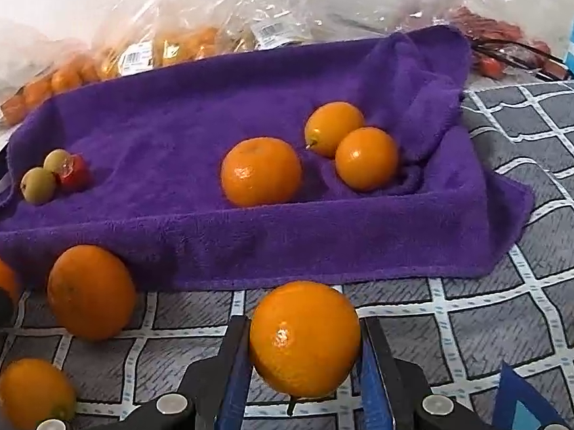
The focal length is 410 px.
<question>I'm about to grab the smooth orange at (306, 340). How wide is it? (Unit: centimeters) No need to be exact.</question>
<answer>3 centimetres</answer>
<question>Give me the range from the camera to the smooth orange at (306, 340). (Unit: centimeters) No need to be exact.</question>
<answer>10 centimetres</answer>
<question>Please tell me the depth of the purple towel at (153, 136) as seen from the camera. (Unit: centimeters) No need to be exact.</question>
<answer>29 centimetres</answer>
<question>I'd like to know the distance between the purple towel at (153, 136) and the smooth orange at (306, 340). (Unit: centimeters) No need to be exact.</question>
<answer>24 centimetres</answer>
